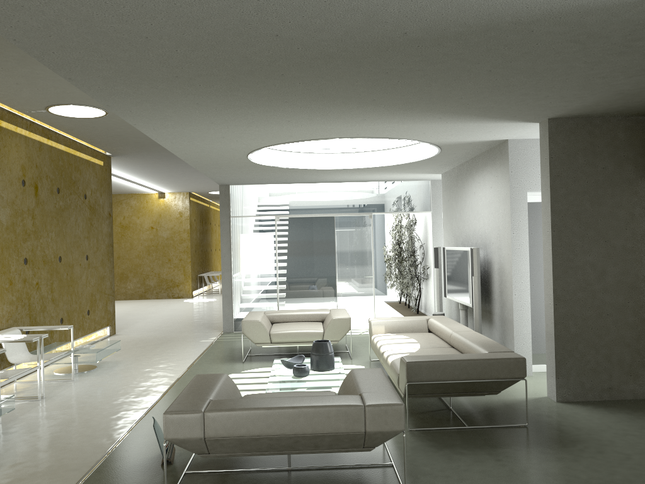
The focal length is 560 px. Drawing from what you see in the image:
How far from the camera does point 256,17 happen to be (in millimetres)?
2778

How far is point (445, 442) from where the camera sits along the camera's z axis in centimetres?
434

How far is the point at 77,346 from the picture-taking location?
7201 millimetres

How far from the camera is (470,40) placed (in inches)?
125

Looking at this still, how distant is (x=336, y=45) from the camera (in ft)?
10.5

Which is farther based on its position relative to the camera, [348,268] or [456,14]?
[348,268]

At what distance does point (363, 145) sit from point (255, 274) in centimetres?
347

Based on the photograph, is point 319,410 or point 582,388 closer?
point 319,410

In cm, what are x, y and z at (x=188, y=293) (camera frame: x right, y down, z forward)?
(-416, 161, 1729)

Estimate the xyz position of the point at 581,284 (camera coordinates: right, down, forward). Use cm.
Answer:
(247, 41, 533)

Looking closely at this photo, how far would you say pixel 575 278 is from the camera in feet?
17.5

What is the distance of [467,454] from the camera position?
4085 mm

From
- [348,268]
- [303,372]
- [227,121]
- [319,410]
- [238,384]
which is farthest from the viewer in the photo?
[348,268]

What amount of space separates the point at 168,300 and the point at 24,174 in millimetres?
9882

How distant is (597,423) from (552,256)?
1.53m

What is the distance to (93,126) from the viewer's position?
782 cm

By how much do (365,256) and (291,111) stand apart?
228 inches

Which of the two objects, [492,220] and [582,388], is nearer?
[582,388]

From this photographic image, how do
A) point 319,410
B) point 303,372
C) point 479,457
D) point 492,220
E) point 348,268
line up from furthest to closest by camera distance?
1. point 348,268
2. point 492,220
3. point 303,372
4. point 479,457
5. point 319,410

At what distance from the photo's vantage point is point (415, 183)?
10.3 metres

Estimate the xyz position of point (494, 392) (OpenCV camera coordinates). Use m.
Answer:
(1.48, 1.30, 4.81)

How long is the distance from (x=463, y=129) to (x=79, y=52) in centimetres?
381

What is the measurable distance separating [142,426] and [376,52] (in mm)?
3710
